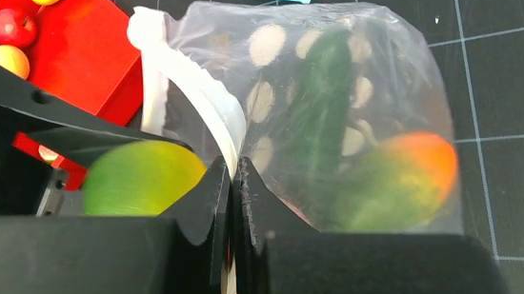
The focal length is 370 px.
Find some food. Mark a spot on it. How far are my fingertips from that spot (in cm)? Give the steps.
Where the fingertips would meet: pixel (231, 167), depth ≈ 14.9 cm
Food: pixel (11, 25), depth ≈ 70.2 cm
Ahead = object depth − fingertip depth = 70.2 − 14.9 = 55.3 cm
Right of the fingertips ≈ -42.8 cm
Down from the fingertips ≈ -20.2 cm
Distance = √(ahead² + right² + down²) = √(55.3² + (-42.8)² + (-20.2)²) = 72.8 cm
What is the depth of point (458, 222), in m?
0.347
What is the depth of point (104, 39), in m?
0.654
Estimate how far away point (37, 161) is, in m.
0.221
